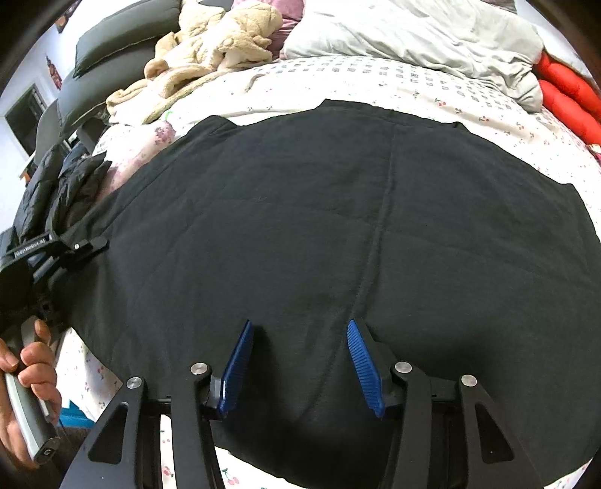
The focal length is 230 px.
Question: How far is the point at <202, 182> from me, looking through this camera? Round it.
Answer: roughly 20cm

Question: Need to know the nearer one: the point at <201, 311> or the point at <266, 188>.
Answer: the point at <201, 311>

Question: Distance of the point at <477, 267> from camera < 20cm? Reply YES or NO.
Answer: YES

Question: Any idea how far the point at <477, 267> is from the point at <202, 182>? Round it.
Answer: roughly 24cm

